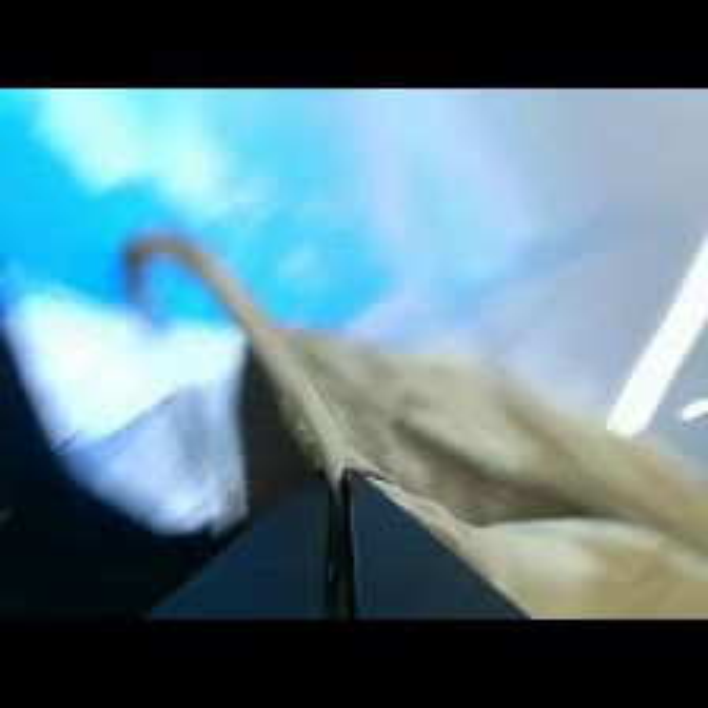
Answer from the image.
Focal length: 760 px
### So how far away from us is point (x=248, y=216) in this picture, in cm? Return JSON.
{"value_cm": 29.5}

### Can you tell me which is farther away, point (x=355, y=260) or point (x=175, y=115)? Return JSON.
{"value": "point (x=355, y=260)"}

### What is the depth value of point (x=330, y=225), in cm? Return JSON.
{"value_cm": 31.2}

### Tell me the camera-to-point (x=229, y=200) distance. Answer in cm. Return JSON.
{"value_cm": 29.1}

